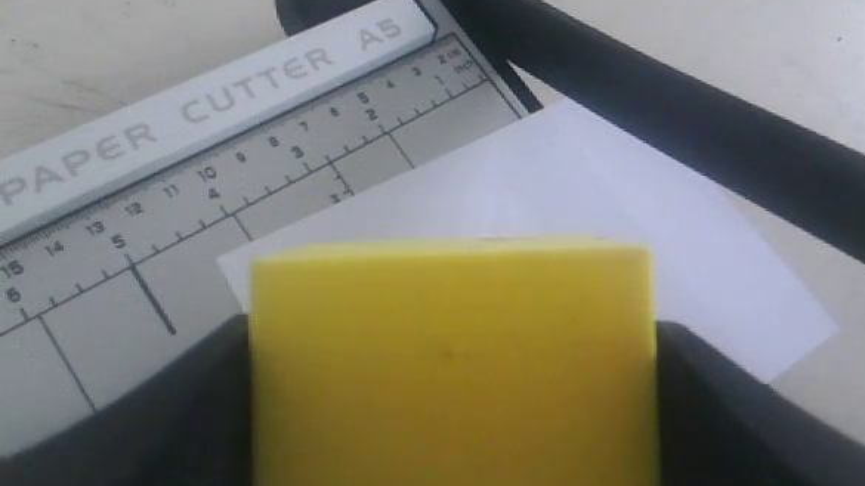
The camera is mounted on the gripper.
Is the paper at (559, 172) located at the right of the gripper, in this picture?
Yes
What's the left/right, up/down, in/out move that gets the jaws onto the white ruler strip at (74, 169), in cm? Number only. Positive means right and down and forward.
(-10.2, -1.6, +7.6)
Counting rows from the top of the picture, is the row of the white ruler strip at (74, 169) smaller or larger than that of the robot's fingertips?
Smaller
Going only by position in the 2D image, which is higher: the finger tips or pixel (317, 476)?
The finger tips
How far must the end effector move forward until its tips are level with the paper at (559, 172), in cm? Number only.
11.4
